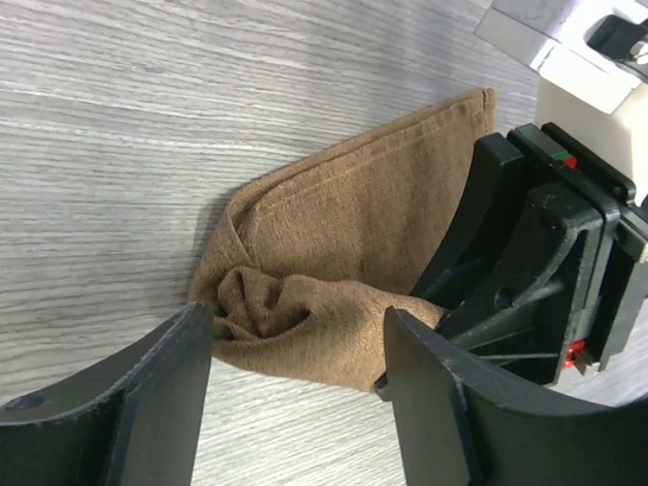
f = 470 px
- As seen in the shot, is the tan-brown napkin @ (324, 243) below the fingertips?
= no
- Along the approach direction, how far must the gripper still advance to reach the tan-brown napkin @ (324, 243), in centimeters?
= 6.2
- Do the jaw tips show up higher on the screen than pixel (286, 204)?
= no
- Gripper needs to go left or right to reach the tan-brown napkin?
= right
